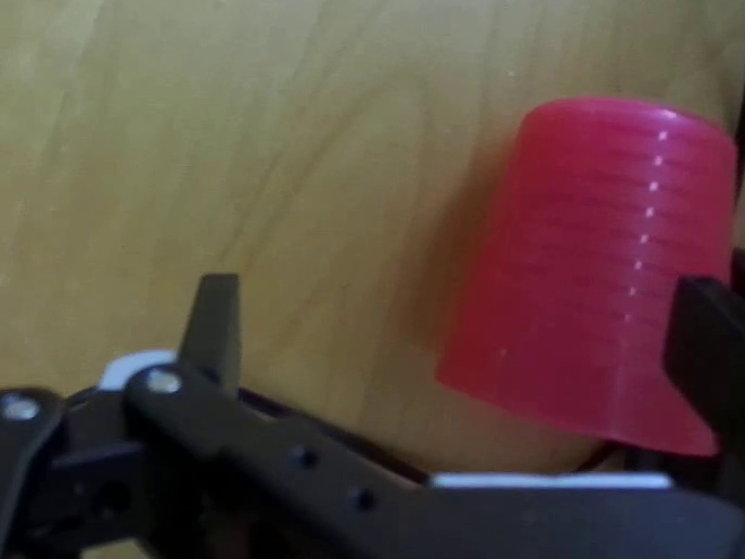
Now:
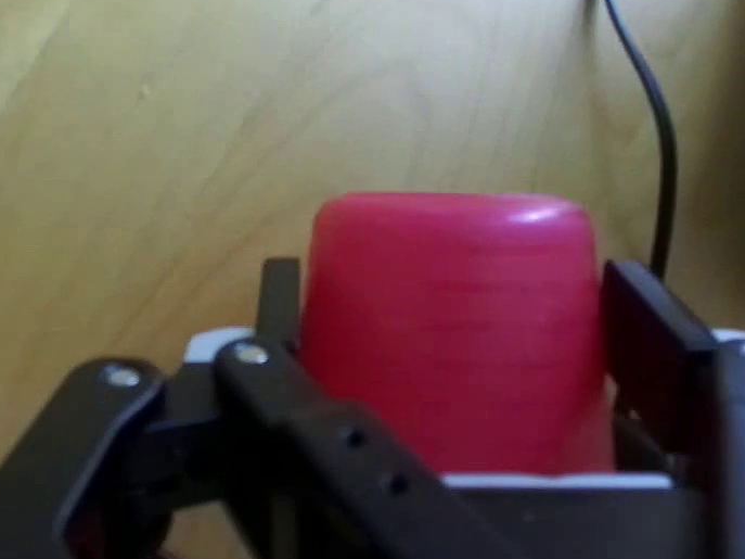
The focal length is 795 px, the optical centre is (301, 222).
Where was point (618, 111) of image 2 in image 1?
out of view
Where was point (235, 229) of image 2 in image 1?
[327, 119]
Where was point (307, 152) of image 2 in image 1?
[386, 32]
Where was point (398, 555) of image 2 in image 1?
on the gripper
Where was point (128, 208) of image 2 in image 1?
[224, 115]
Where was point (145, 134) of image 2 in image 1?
[228, 39]
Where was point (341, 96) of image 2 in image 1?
out of view
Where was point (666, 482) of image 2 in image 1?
on the gripper
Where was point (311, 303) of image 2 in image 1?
moved
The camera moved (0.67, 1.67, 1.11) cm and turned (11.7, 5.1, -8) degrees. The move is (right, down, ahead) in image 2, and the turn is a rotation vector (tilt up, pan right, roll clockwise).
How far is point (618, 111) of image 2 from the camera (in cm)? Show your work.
Match in image 1: out of view, so can't triangulate
Estimated depth ≈ 26.9 cm
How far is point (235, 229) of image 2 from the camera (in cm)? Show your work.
Match in image 1: (327, 119)
Lens distortion: small
Without the rotation = (327, 119) rotated by (-11.7, -5.1, 8) degrees = (259, 281)
Shift in y = 281 - 229 = 52 px
Pixels from centre = 281 - 222 = 59 px
Depth = (focal length · move down - pixels from centre · move ahead) / shift = (795 · 1.67 - 59 · 1.11) / 52 = (1327.65 - 65.49) / 52 = 1262.16 / 52 = 24.3 cm
